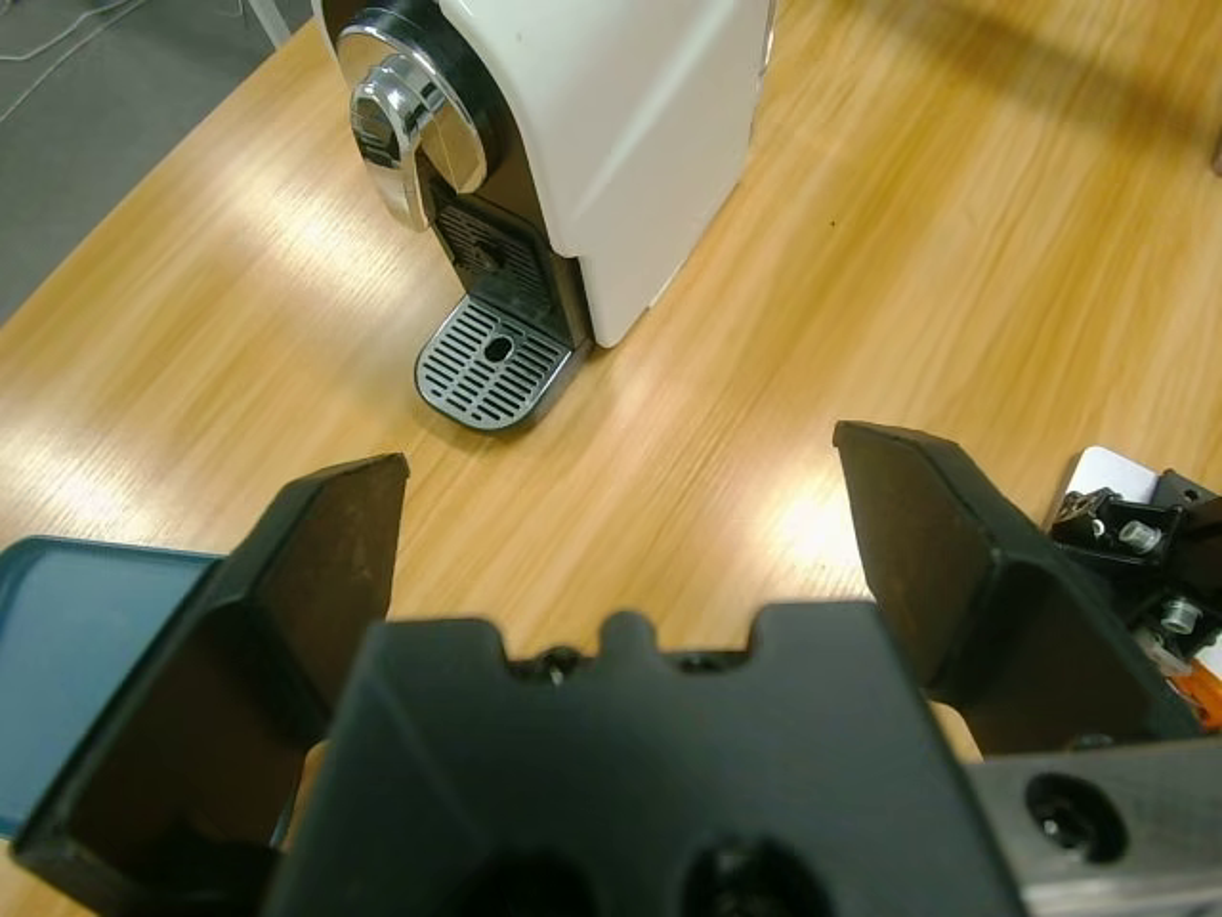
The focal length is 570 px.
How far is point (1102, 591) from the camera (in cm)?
29.5
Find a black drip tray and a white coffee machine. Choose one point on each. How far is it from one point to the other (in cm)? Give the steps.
Black drip tray: at (489, 367), depth ≈ 34.7 cm
White coffee machine: at (562, 138), depth ≈ 21.7 cm
Difference in the image plane ≈ 8.3 cm
Depth difference = 34.7 - 21.7 = 13.0 cm
Distance = sqrt(difference in the image plane^2 + depth difference^2) = sqrt(8.3^2 + 13.0^2) = 15.4 cm
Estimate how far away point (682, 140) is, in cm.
29.4
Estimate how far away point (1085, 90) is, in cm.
41.2
